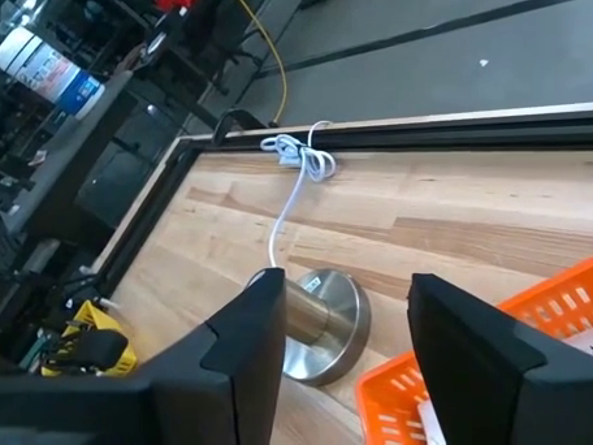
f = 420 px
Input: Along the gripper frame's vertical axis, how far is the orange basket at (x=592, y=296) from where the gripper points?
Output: down by 5.7 cm
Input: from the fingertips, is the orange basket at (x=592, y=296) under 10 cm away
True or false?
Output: false
